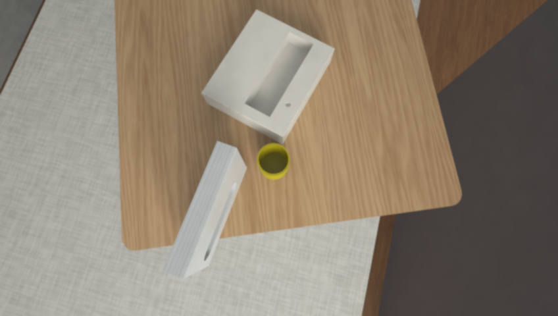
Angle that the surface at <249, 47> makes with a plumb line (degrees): 90
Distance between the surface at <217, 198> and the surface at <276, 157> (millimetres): 130
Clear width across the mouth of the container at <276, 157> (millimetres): 36
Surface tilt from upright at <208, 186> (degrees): 90
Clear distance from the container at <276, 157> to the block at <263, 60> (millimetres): 11
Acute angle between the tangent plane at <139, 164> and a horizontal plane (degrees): 0
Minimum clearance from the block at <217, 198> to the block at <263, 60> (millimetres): 52
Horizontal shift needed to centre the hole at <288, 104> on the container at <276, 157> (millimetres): 75
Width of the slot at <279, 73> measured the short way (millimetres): 37
